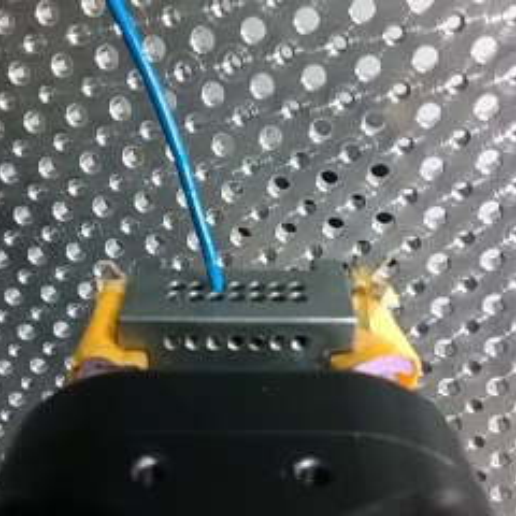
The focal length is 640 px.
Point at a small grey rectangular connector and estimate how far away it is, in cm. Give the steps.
Pixel: (265, 325)
Endpoints: (118, 322), (353, 314)
Span in pixels = √((353 − 118)² + (322 − 314)²) = 235 px
True span ≈ 4.3 cm
Distance = focal length × true span / span in pixels = 640 × 4.3 / 235 = 11.7 cm
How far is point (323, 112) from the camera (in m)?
0.248
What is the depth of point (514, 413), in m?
0.285
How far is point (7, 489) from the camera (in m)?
0.076
